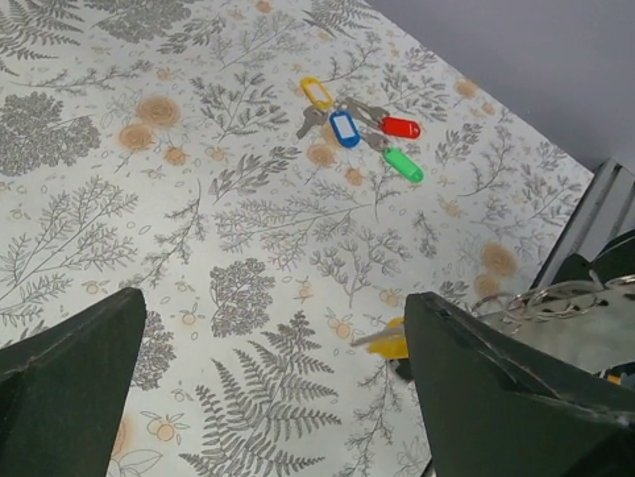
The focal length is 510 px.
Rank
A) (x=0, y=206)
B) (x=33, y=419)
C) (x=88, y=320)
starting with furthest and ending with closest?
(x=0, y=206), (x=88, y=320), (x=33, y=419)

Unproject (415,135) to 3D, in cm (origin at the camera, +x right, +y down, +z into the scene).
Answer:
(10.8, -11.5, 57.6)

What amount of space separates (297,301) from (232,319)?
0.185 feet

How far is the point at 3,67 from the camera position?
17.24 inches

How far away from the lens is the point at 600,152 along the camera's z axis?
27.51 inches

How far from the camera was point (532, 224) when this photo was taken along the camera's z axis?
1.854 feet

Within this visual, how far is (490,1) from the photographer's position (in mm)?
670

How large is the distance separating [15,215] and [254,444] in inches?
9.57

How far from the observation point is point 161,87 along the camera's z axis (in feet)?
1.61

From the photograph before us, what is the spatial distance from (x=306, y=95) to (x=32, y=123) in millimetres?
273

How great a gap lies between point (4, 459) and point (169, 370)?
0.29m

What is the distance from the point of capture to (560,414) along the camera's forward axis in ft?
0.23

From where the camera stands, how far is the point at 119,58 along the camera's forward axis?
0.49 meters

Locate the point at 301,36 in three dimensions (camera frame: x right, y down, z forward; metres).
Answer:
(-0.020, -0.242, 0.613)

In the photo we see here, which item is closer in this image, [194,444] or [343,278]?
[194,444]

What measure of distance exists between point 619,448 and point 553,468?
0.02m

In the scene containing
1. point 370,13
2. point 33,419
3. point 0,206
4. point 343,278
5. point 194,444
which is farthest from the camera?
point 370,13

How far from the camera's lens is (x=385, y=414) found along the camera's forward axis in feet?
1.27

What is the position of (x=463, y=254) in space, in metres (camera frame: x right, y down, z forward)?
(0.140, 0.016, 0.504)

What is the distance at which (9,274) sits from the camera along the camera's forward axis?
344 millimetres

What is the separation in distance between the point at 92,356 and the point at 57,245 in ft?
0.98

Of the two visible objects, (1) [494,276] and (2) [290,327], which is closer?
(2) [290,327]

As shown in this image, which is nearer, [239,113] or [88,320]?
[88,320]
